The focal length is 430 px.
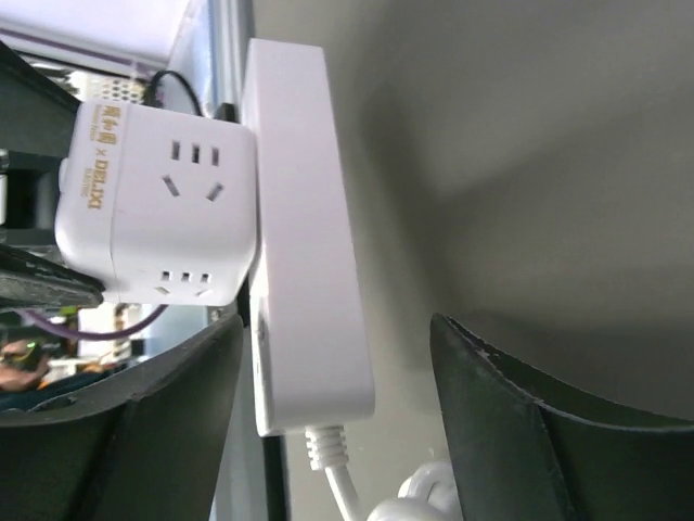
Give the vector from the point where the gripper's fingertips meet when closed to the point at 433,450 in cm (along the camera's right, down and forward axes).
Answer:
(3.7, 5.3, 1.6)

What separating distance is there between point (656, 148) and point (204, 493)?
140 millimetres

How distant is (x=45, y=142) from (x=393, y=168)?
0.139 meters

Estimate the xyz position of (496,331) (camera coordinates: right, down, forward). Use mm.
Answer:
(50, 23, 142)

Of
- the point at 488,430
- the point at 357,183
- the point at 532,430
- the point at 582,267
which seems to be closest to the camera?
the point at 532,430

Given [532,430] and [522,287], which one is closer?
[532,430]

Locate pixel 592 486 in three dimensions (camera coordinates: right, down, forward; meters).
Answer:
(0.033, 0.030, 0.057)

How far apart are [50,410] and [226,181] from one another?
0.296 ft

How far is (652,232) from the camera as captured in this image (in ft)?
0.339

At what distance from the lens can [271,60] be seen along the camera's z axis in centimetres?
17.1

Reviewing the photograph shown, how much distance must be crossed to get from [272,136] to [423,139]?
2.42 inches

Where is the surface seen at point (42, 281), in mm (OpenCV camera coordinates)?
(-93, 5, 129)

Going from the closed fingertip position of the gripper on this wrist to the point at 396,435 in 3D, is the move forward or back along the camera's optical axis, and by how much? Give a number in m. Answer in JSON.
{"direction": "forward", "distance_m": 0.036}

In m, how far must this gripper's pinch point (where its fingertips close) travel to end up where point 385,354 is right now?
0.052

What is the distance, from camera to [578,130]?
0.119 m

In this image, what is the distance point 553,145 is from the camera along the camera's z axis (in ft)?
0.411

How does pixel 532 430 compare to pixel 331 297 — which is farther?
pixel 331 297

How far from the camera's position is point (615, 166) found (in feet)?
0.363

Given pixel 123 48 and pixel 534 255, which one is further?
pixel 123 48

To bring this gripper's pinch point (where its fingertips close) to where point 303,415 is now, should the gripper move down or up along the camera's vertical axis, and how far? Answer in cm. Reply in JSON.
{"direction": "down", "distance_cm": 2.2}

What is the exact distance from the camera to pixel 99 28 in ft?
1.846

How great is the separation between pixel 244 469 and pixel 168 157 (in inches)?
11.33

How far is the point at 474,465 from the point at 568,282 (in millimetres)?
58

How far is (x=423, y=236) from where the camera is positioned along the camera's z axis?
17.3 cm

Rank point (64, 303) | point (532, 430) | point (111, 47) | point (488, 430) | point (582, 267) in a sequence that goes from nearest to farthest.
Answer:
point (532, 430), point (488, 430), point (582, 267), point (64, 303), point (111, 47)

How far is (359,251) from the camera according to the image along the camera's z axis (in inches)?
8.31

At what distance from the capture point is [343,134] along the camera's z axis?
224 millimetres
